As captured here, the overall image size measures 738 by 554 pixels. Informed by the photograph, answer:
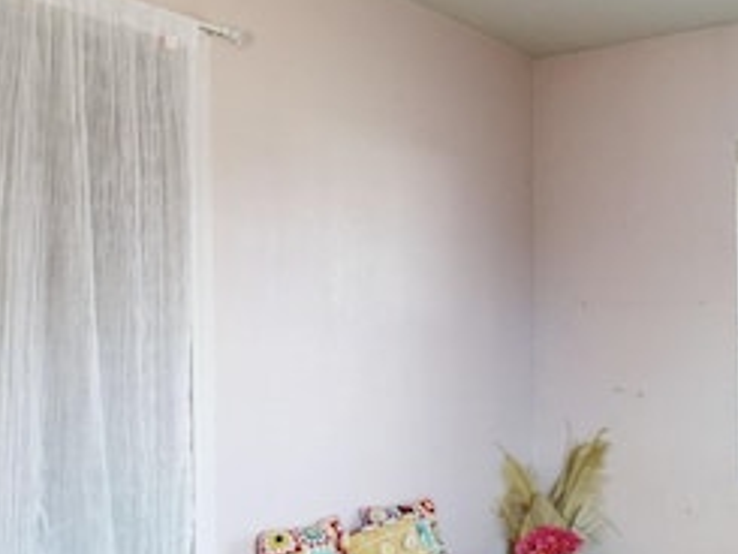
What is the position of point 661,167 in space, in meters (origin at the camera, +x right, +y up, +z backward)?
(1.15, 0.44, -3.27)

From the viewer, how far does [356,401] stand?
115 inches

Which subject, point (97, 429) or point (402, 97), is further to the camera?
point (402, 97)

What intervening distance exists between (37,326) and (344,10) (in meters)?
1.39

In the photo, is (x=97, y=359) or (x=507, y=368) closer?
(x=97, y=359)

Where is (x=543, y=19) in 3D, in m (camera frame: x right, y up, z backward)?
(0.67, 0.96, -3.22)

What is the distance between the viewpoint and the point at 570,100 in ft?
11.7

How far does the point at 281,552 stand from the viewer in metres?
2.59

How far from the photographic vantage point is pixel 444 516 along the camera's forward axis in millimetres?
3184

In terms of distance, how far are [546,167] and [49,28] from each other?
2022 mm

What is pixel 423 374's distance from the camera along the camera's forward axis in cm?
316

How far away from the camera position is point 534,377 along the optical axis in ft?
11.9

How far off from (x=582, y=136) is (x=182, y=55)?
1.70m

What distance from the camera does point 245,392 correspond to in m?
2.61

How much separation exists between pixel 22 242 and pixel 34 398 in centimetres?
35

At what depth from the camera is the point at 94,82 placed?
2.32 meters

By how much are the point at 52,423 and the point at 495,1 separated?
195 centimetres

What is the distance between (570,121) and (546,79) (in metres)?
0.23

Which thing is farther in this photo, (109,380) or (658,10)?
(658,10)

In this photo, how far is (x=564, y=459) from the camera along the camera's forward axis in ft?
11.5

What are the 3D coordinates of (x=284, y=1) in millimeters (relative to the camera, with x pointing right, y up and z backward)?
(-216, 815, -2760)
